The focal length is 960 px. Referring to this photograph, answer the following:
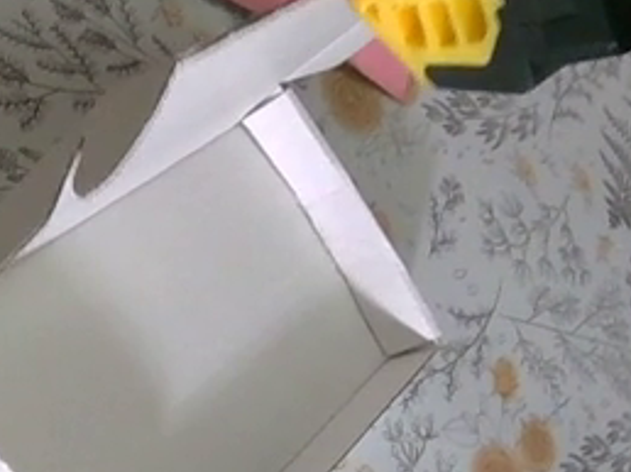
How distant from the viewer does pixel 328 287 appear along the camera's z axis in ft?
1.400

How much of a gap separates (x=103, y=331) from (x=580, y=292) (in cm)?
32.4

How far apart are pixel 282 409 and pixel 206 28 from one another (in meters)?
0.172

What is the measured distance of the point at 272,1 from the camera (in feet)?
1.458

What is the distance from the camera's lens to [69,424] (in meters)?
0.322

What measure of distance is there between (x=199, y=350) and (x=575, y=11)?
223 millimetres

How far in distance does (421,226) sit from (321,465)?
0.157 meters

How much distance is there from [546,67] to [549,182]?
1.300 feet

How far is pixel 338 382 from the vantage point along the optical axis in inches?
16.25

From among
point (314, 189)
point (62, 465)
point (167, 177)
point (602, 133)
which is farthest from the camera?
point (602, 133)

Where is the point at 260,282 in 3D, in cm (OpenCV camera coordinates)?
(-2.4, 2.0, 40.0)

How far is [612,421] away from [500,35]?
0.401m

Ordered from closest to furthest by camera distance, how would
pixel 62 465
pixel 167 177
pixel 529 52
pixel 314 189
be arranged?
pixel 529 52
pixel 62 465
pixel 167 177
pixel 314 189

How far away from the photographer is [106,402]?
0.334m

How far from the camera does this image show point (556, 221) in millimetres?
574

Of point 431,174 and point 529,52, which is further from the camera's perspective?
point 431,174

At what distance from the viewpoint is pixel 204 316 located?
375 millimetres

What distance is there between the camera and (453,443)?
1.497 ft

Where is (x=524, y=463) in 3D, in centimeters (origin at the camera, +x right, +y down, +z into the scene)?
(10.5, 11.5, 48.8)

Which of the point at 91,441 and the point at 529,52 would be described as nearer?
the point at 529,52

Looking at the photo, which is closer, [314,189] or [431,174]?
[314,189]

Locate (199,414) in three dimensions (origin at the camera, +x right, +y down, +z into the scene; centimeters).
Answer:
(-4.5, 6.8, 35.9)

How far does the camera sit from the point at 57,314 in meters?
0.332
